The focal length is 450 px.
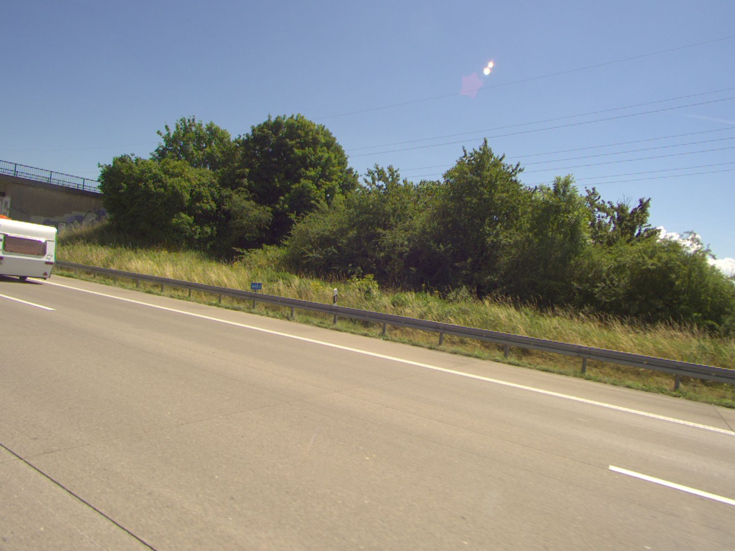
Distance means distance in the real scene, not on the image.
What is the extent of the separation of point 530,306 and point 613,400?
11.4 m

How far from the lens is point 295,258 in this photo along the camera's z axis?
2862 cm

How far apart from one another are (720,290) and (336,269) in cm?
1665

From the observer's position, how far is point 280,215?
41.9 metres

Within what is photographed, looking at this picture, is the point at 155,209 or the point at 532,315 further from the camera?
the point at 155,209

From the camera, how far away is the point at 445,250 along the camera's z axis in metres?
21.8

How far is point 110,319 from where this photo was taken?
34.8 ft

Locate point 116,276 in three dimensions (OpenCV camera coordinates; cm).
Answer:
(-1260, 5, 2303)

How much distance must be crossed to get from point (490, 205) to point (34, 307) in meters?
18.6

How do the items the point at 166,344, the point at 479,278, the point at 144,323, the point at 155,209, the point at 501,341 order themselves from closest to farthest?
the point at 166,344 → the point at 144,323 → the point at 501,341 → the point at 479,278 → the point at 155,209

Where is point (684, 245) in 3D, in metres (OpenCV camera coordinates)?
(12.49, -1.13, 17.68)

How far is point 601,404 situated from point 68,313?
1159 cm

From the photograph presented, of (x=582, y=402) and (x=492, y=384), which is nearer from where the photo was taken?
(x=582, y=402)

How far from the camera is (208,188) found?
1616 inches

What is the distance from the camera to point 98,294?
16.9 meters

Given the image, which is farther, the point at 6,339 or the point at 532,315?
the point at 532,315

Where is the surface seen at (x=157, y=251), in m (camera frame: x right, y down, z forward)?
(-16.75, -1.85, 36.53)

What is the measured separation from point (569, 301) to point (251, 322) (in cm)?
1361

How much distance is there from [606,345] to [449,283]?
9.17m

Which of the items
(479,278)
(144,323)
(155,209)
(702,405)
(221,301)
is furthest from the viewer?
(155,209)

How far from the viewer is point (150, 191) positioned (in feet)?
116

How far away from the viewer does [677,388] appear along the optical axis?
33.9 ft

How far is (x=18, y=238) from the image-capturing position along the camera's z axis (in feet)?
50.1
